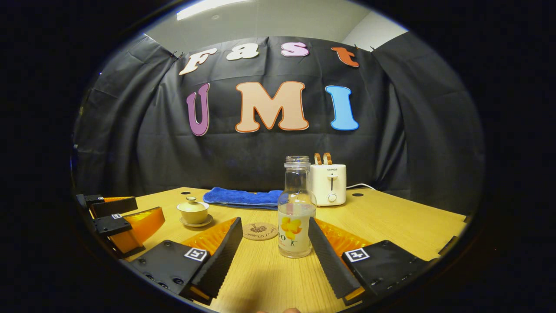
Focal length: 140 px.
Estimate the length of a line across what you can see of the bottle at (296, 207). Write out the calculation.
Actual span: about 5.9 cm
Edge pixels: (277, 207), (316, 207)
Span in pixels = 316 - 277 = 39 px
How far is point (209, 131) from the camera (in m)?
0.690
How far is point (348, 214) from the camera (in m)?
0.375
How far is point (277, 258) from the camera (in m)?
0.200
